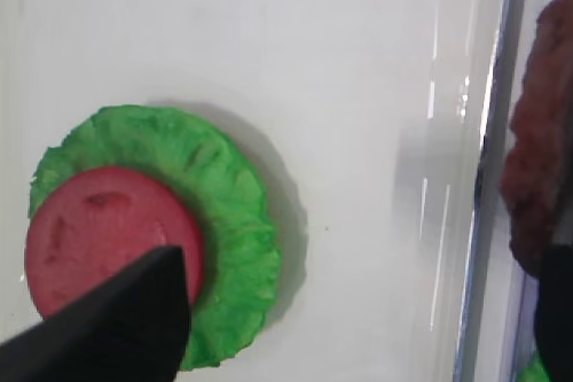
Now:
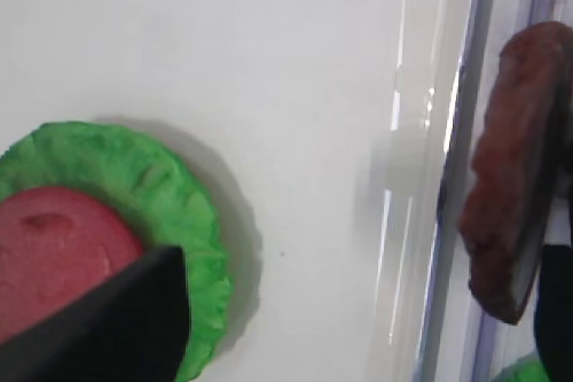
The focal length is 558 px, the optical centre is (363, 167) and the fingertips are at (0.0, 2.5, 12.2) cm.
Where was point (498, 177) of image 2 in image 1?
[537, 137]
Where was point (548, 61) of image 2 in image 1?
out of view
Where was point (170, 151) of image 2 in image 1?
[219, 131]
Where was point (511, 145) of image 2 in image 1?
[549, 105]
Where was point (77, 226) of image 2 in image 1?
[135, 204]
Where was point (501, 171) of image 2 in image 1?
[539, 131]
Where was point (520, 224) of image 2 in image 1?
[560, 182]
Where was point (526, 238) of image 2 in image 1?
[566, 200]
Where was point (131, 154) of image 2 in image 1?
[183, 134]
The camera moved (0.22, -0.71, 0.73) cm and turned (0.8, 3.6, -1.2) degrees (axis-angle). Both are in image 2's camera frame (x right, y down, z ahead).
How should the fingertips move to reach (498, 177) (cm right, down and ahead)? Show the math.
Same point in image 1: (537, 137)
Lens distortion: small
Without the rotation = (537, 137) rotated by (-0.8, -3.6, 1.2) degrees = (500, 148)
Parallax in y = 148 − 177 = -29 px
Pixels from centre = 148 − 167 = -19 px
Depth = (focal length × move down − pixels from centre × move ahead) / parallax = (558 × (-0.71) − (-19) × 0.73) / (-29) = (-396.18 − (-13.87)) / (-29) = -382.31 / (-29) = 13.2 cm
Right of the camera = (x − centre x) × depth / focal length = (498 − 363) × 13.2 / 558 = 3.2 cm
Down from the camera = (y − centre y) × depth / focal length = (177 − 167) × 13.2 / 558 = 0.2 cm
Offset = (right, down, depth) − fingertips = (3.2, 0.2, 13.2) − (0.0, 2.5, 12.2) = (3.2, -2.3, 1.0) cm
Is that point where the fingertips would close? no
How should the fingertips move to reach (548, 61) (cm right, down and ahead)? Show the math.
Same point in image 1: out of view, so can't triangulate
Depth by eye ≈ 13.9 cm
Right of the camera = (x − centre x) × depth / focal length = (548 − 363) × 13.9 / 558 = 4.6 cm
Down from the camera = (y − centre y) × depth / focal length = (61 − 167) × 13.9 / 558 = -2.6 cm
Offset = (right, down, depth) − fingertips = (4.6, -2.6, 13.9) − (0.0, 2.5, 12.2) = (4.6, -5.1, 1.7) cm
Is that point where the fingertips would close? no
